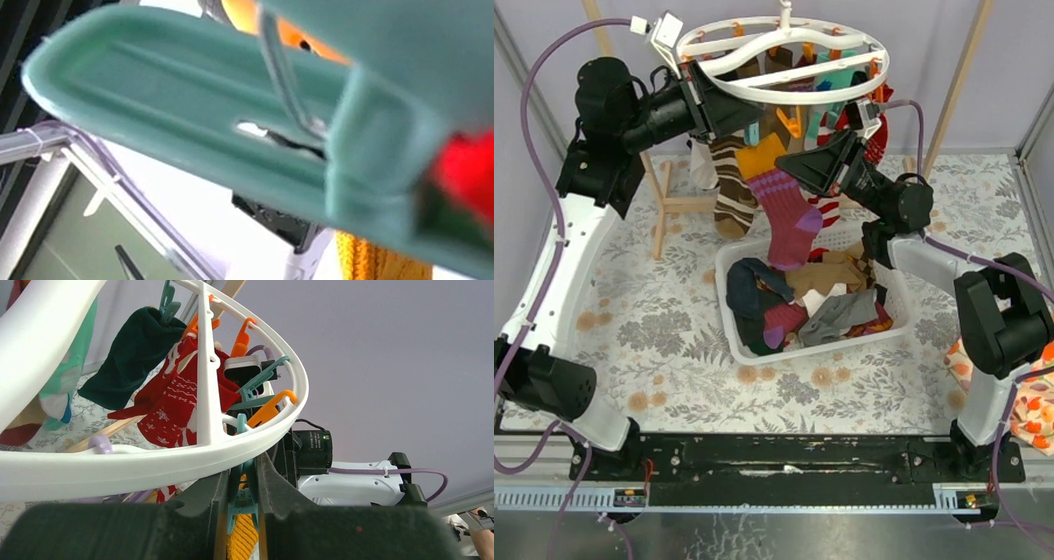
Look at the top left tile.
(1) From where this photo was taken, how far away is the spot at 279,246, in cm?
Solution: 38.6 centimetres
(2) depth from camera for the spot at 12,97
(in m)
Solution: 2.871 metres
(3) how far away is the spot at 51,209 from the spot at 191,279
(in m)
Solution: 2.879 metres
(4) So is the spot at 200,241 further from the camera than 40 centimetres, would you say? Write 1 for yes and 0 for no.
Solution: 1
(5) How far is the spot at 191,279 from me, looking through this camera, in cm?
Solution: 95.9 centimetres
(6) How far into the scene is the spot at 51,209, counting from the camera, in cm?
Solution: 365.2 centimetres
